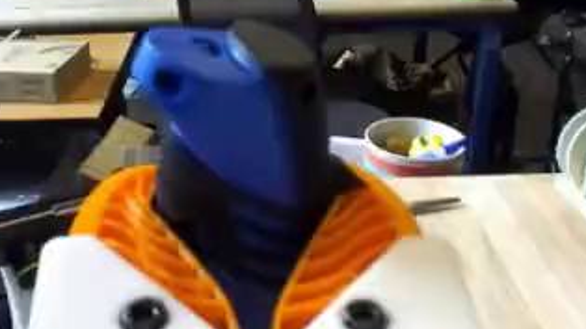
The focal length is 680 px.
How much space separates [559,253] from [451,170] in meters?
0.18

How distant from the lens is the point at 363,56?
2.67m

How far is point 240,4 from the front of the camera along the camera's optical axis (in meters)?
1.76

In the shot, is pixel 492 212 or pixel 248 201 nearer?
pixel 248 201

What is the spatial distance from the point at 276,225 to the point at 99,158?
3.289 ft

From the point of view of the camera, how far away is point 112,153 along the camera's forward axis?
3.672 feet

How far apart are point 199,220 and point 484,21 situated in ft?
6.36

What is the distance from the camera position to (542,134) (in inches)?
108.07

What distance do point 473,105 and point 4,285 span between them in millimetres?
2004

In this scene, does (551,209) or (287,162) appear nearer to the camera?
(287,162)

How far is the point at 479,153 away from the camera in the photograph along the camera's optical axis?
7.220ft

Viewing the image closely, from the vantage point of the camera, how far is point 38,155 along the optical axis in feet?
4.12

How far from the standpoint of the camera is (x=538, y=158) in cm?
255.3

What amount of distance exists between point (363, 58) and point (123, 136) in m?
1.63

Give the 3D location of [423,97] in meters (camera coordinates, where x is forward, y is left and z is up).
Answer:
(2.678, -0.502, 0.263)

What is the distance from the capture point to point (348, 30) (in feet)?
6.08

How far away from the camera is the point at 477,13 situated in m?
1.93

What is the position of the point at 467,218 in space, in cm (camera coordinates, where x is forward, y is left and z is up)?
(85.5, -21.2, -6.5)

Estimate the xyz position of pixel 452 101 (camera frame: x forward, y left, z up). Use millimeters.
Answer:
(2708, -622, 250)

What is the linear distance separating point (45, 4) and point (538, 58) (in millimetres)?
2508
